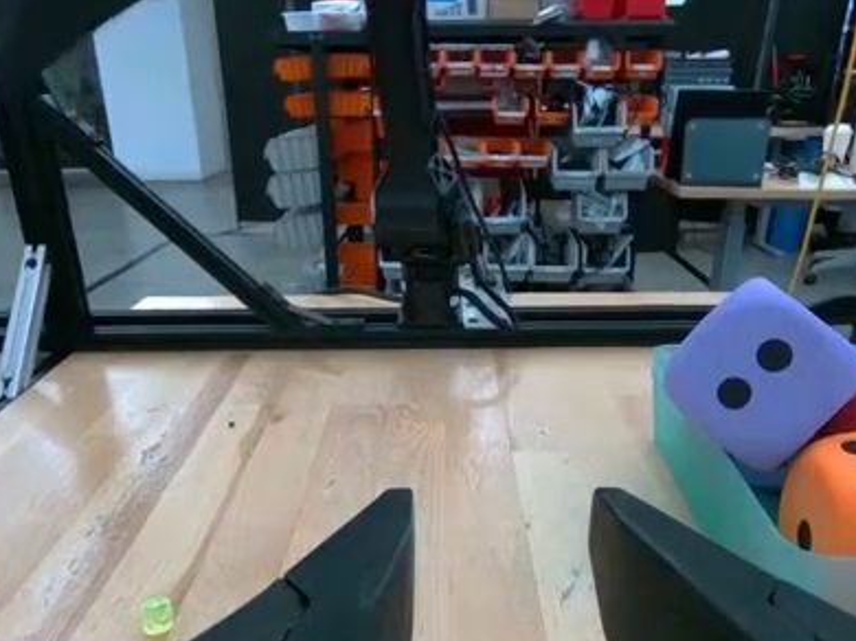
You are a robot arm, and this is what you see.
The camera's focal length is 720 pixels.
What's the depth to the purple-blue die @ (762, 372)?
A. 36.1 cm
B. 134.2 cm
C. 18.7 cm
D. 69.6 cm
Answer:
A
Should you shift left or right to be lined up with the purple-blue die @ (762, 372)?
A. right
B. left
Answer:
A
